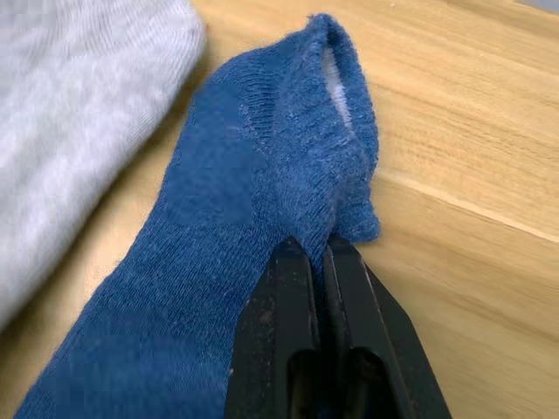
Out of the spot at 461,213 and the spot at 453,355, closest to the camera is the spot at 453,355.
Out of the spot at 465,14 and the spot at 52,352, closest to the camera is the spot at 52,352.
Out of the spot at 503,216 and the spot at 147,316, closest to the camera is the spot at 147,316.
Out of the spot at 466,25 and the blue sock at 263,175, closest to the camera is the blue sock at 263,175.
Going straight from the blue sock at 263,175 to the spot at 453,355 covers 8.1 cm.
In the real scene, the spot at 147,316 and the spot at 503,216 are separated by 12.6 cm, point to point.
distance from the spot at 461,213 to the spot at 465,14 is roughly 11.6 cm
